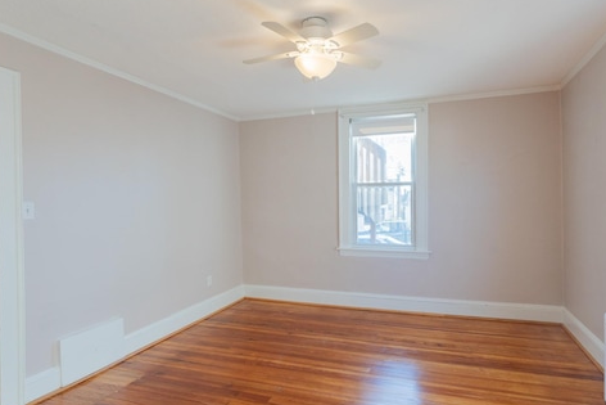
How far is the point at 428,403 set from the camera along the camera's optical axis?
223cm

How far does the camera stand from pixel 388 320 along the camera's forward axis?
3.86 metres

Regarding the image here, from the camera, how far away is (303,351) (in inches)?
122

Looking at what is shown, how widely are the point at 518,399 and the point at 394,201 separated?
7.94 ft

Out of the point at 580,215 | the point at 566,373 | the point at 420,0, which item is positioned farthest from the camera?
the point at 580,215

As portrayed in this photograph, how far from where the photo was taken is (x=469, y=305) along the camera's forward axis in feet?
12.7

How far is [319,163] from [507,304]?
8.75 ft

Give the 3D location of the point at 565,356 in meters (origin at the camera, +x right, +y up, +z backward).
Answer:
(2.15, -1.26, -2.80)

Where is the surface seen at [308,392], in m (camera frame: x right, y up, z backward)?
(0.04, -1.31, -2.42)

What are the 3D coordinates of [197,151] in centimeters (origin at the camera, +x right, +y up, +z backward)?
(-119, 57, -409)

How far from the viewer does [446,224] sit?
397 cm

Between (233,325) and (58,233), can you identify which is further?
(233,325)

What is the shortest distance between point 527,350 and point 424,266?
1.32 meters

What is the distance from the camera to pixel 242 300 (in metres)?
4.80

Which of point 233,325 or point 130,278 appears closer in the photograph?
point 130,278

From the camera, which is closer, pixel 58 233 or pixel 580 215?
pixel 58 233

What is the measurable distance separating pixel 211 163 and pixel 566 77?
3.79 meters

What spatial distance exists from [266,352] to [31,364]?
5.45 ft

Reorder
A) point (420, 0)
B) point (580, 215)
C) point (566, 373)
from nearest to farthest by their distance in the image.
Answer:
point (420, 0), point (566, 373), point (580, 215)

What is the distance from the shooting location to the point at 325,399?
2324mm

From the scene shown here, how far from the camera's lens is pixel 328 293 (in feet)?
14.7

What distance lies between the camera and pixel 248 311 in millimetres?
4298

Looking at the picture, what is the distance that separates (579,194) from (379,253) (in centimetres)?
204
